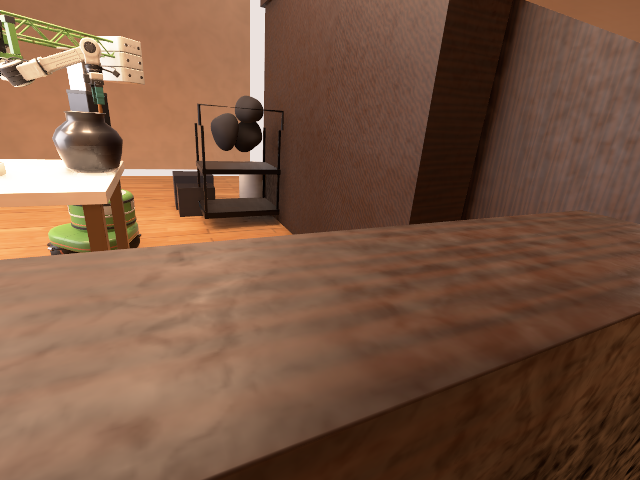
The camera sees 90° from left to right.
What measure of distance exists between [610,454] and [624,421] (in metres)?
0.07

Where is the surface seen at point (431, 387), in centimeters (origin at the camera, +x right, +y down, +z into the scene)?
(6.7, 8.9, 19.3)

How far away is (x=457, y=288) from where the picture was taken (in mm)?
318

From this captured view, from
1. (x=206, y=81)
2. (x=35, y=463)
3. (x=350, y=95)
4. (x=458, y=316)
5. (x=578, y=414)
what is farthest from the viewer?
(x=206, y=81)

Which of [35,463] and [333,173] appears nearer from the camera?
[35,463]

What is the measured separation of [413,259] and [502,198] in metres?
1.55

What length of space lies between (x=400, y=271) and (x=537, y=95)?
5.264ft

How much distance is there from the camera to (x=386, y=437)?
183 mm

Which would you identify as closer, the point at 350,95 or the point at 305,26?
the point at 350,95

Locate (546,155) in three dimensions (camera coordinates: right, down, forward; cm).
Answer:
(102.9, -38.4, 145.7)

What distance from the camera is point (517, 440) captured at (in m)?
0.28

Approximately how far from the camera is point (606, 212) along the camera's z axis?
4.190ft

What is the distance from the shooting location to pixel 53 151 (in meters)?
5.36

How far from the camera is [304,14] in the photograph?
8.416ft

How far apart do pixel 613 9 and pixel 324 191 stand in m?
2.19

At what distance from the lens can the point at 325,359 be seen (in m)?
0.21

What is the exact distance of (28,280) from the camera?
27.2cm

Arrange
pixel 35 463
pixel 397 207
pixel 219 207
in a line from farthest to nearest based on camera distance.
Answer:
pixel 219 207 → pixel 397 207 → pixel 35 463

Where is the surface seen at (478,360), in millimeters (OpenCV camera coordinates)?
(108, 82, 219)

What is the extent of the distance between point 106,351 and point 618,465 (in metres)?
0.74

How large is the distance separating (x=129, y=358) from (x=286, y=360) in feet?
0.32

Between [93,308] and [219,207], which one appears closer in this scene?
[93,308]

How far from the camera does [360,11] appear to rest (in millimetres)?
1893
